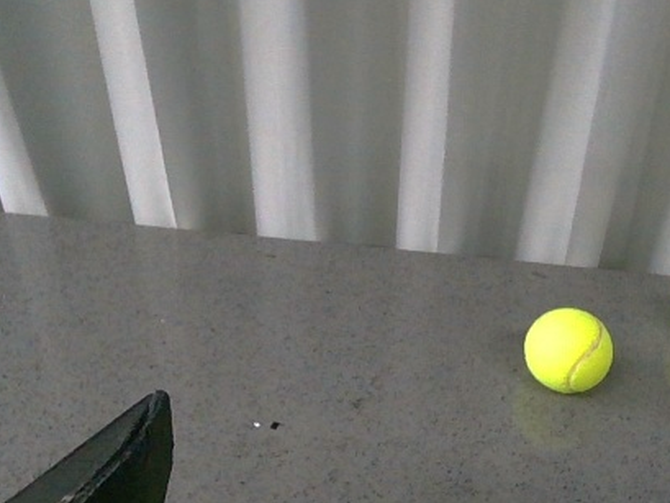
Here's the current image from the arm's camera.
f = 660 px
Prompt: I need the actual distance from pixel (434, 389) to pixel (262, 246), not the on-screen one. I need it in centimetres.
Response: 29.0

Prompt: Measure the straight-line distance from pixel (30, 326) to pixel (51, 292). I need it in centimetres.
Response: 5.9

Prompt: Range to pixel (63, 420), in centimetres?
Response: 48.8

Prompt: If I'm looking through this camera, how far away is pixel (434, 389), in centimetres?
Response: 51.4

